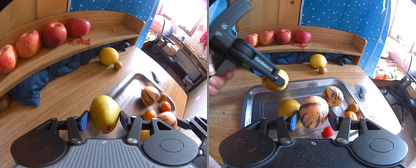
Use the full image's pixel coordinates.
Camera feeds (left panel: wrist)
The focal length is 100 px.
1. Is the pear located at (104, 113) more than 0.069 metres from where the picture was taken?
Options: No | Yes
Yes
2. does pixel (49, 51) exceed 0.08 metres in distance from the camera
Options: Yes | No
Yes
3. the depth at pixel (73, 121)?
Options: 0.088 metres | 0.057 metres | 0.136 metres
0.088 metres
